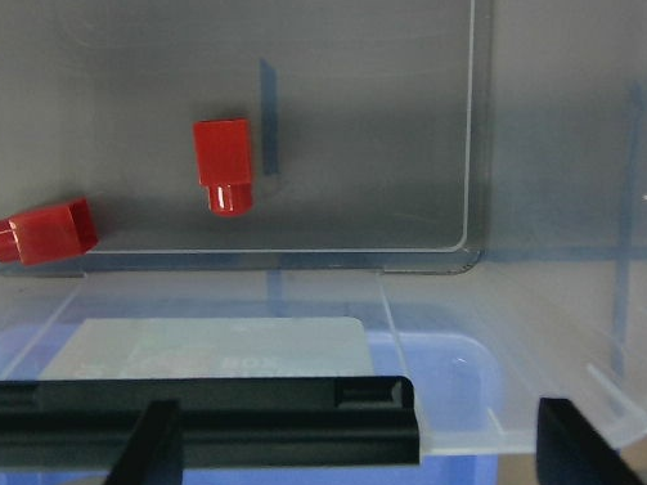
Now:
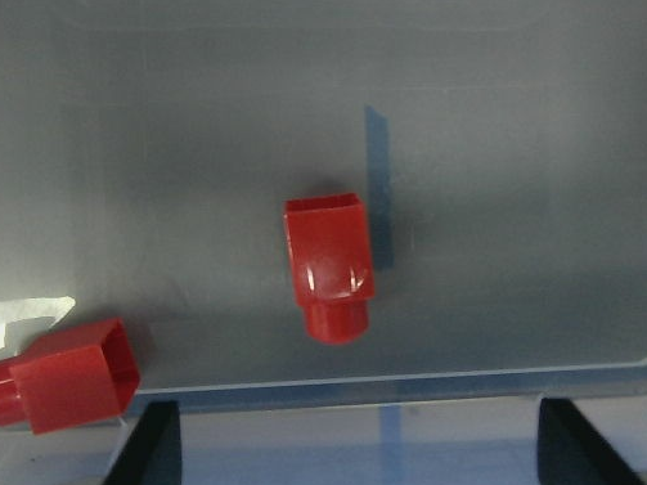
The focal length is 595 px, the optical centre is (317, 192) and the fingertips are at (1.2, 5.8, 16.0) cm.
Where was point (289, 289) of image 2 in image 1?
[198, 178]
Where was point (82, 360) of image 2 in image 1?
[57, 216]
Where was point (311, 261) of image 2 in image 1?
[210, 157]
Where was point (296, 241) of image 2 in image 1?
[200, 144]
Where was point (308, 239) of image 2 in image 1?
[208, 143]
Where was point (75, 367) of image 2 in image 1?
[52, 219]
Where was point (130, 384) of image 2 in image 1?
[90, 241]
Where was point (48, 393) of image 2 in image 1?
[34, 236]
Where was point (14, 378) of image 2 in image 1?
[12, 228]
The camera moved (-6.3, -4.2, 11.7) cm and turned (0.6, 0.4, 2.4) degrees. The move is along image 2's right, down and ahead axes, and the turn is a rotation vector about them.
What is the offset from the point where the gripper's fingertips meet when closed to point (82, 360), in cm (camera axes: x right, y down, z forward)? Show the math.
In image 1: (57, 216)
Lens distortion: small
With the camera's turn undone = (57, 216) rotated by (-0.6, -0.4, -2.4) degrees = (53, 233)
Parallax in y = 233 - 360 = -127 px
Pixels from centre = 233 - 192 = 41 px
Depth = (focal length · move down - pixels from centre · move ahead) / parallax = (595 · (-4.2) - 41 · 11.7) / (-127) = (-2499 - 479.7) / (-127) = -2978.7 / (-127) = 23.5 cm
Right of the camera = (x - centre x) · depth / focal length = (82 - 317) · 23.5 / 595 = -9.3 cm
Down from the camera = (y - centre y) · depth / focal length = (360 - 192) · 23.5 / 595 = 6.6 cm
From the fingertips = (right, down, depth) - fingertips = (-9.3, 6.6, 23.5) - (1.2, 5.8, 16.0) = (-10.5, 0.8, 7.5) cm
Is that point where the fingertips would close? no
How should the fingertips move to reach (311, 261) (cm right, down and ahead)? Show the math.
In image 1: (210, 157)
Lens distortion: small
With the camera's turn undone = (210, 157) rotated by (-0.6, -0.4, -2.4) degrees = (205, 168)
Parallax in x = 205 - 311 = -106 px
Pixels from centre = 205 - 317 = -112 px
Depth = (focal length · move right - pixels from centre · move ahead) / parallax = (595 · (-6.3) - (-112) · 11.7) / (-106) = (-3748.5 - (-1310.4)) / (-106) = -2438.1 / (-106) = 23.0 cm
Right of the camera = (x - centre x) · depth / focal length = (311 - 317) · 23.0 / 595 = -0.2 cm
Down from the camera = (y - centre y) · depth / focal length = (261 - 192) · 23.0 / 595 = 2.7 cm
From the fingertips = (right, down, depth) - fingertips = (-0.2, 2.7, 23.0) - (1.2, 5.8, 16.0) = (-1.4, -3.1, 7.0) cm
Is that point where the fingertips would close? no
